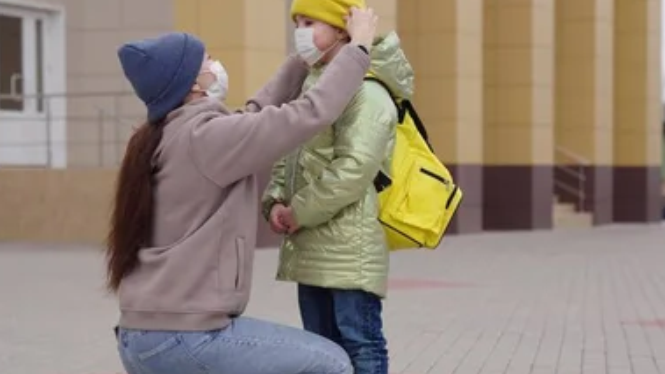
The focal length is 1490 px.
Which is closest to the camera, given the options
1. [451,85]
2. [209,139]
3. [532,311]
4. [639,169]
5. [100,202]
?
[209,139]

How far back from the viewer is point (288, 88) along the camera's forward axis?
566 centimetres

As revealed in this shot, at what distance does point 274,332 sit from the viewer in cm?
529

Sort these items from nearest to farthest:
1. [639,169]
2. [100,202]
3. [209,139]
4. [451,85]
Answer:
[209,139]
[100,202]
[451,85]
[639,169]

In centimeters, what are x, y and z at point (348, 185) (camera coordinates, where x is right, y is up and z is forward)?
(6, 1, 523)

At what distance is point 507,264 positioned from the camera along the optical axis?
57.2ft

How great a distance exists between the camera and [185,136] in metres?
5.13

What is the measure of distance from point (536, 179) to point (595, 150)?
4.03 meters

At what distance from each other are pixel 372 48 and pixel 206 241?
0.96 metres

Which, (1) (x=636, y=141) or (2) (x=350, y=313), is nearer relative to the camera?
(2) (x=350, y=313)

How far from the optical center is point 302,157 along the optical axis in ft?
18.1

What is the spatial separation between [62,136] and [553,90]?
39.2 ft

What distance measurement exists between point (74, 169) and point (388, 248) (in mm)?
14496

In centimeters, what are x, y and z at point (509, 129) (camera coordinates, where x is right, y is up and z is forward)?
(330, 108, 2802)

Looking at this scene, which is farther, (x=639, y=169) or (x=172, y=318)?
(x=639, y=169)

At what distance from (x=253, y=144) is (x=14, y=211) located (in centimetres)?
1556

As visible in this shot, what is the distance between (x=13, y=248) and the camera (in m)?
18.5

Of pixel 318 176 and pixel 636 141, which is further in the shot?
pixel 636 141

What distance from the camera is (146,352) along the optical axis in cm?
516

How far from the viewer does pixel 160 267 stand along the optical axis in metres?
5.13

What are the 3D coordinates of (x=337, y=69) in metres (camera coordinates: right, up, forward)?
(0.02, 0.41, 5.17)

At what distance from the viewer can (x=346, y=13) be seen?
17.7ft

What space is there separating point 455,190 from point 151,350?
51.0 inches
